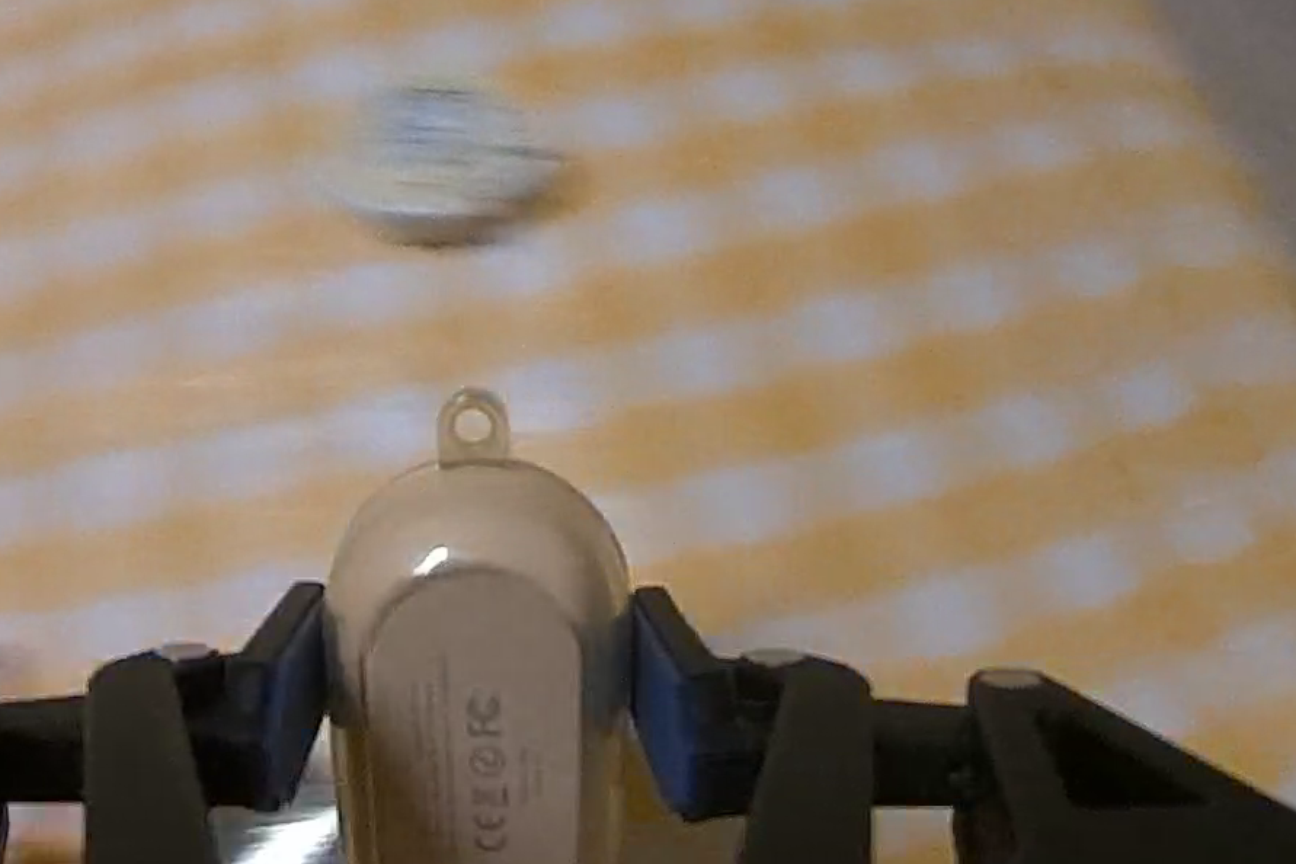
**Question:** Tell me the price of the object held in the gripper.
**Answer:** Can't tell its price from the photo.

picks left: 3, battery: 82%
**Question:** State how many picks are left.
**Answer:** 3 picks

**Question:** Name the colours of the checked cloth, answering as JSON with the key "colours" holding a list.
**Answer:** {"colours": ["yellow", "white"]}

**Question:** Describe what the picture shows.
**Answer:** A gripper with dark arms and blue pads holds a smooth, rounded object with a small loop at its end above a yellow and white checked cloth, with a blurry roundish item further away.

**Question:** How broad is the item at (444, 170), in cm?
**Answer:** 5.0 centimeters

